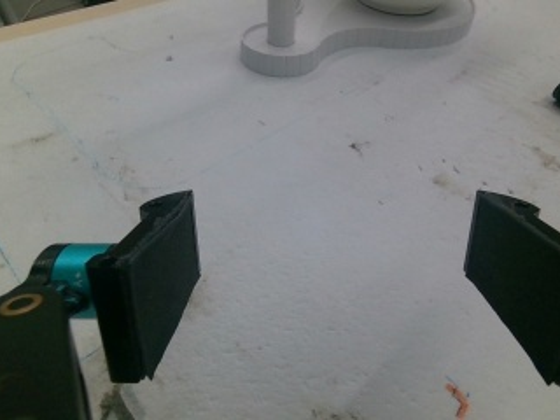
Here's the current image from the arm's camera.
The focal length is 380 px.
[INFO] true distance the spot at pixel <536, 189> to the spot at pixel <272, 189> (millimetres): 146
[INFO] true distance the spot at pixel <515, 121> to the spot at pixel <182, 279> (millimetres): 247
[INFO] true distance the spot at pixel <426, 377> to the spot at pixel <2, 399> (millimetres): 131
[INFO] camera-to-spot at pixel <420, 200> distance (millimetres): 195
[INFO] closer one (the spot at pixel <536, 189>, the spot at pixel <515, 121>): spot at pixel <536, 189>
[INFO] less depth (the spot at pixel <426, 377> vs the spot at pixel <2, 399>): spot at pixel <2, 399>
